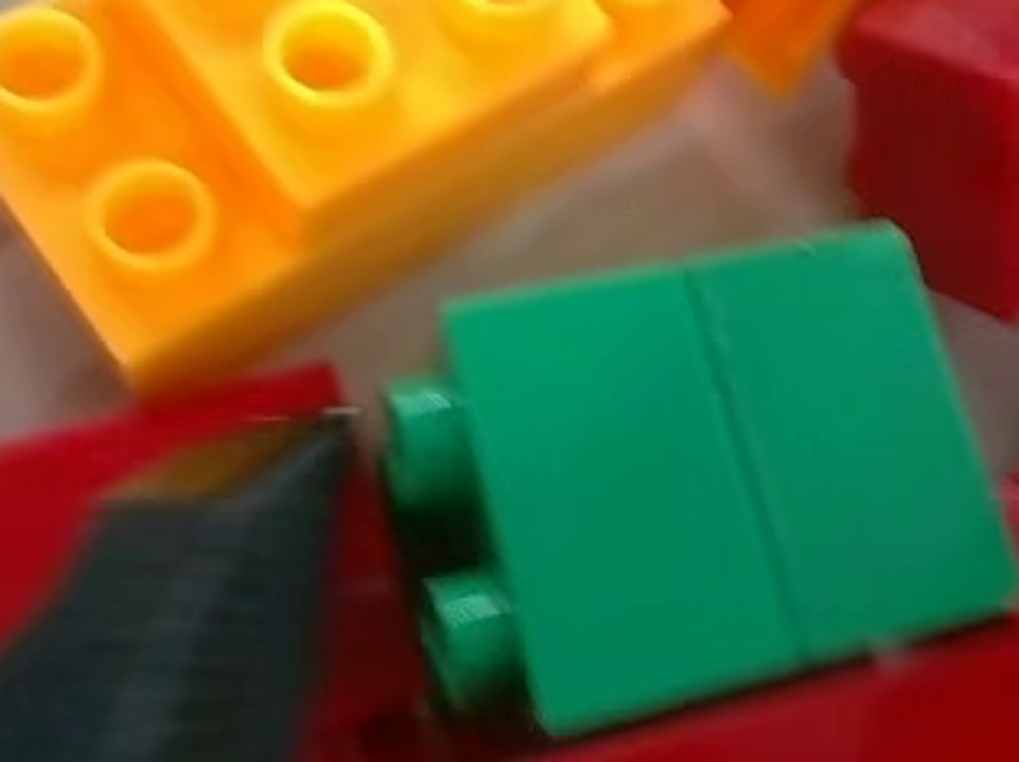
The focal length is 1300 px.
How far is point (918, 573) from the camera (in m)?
0.097
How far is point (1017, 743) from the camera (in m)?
0.095
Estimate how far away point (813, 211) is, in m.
0.136
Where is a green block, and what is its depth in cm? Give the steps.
Position in the image: (705, 468)
Edge pixels: (457, 533), (958, 408)
Apparent size = sqrt((958 - 457)^2 + (533 - 408)^2) = 516 px
True size: about 4.0 cm
Distance from the camera = focal length * true size / apparent size = 1300 * 4.0 / 516 = 10.1 cm
